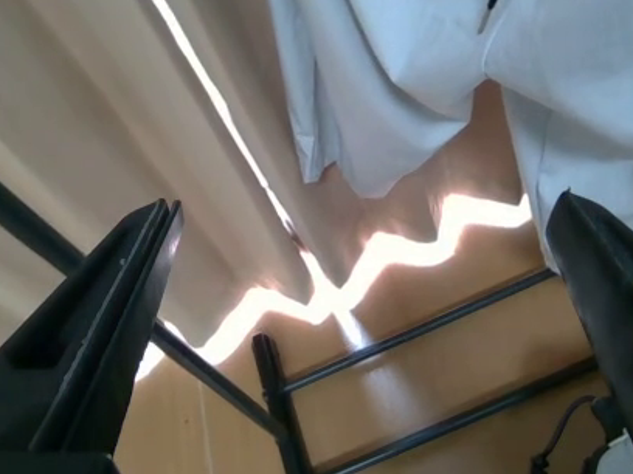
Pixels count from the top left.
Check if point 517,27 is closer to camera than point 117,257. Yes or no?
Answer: no
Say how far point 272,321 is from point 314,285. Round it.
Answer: 11 centimetres
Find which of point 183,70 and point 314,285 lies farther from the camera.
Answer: point 314,285
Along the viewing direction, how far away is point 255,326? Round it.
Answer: 97 centimetres
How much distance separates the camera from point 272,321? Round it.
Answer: 97 centimetres
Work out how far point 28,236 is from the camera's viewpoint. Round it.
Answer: 36 centimetres
